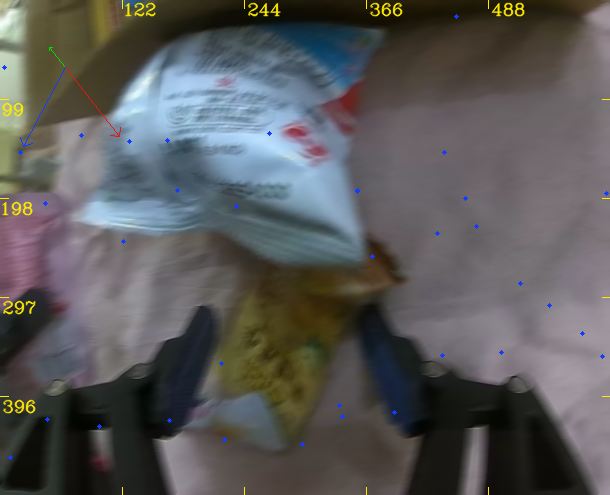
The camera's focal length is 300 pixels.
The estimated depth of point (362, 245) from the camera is 2.5 inches.
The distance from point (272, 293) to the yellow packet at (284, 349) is 0.9 inches.
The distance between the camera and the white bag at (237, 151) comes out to 2.5 inches.
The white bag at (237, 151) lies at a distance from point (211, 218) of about 1.0 inches.
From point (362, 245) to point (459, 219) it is 2.1 inches.
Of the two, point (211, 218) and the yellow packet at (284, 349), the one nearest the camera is point (211, 218).
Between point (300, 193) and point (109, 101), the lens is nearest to point (300, 193).
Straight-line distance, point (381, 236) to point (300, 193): 2.2 inches.
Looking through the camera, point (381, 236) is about 4.3 inches away.
